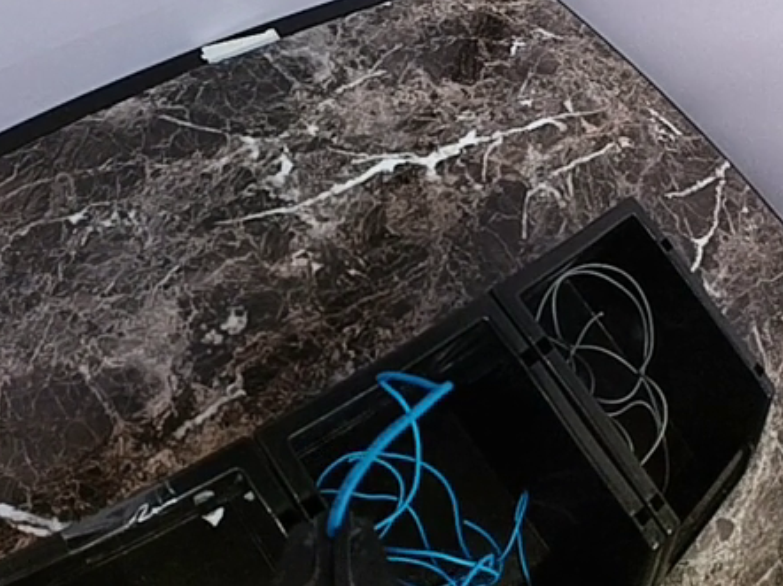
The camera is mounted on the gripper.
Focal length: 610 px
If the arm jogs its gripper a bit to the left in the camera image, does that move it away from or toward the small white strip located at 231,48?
Toward.
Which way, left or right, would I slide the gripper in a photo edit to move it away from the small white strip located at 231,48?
Right.
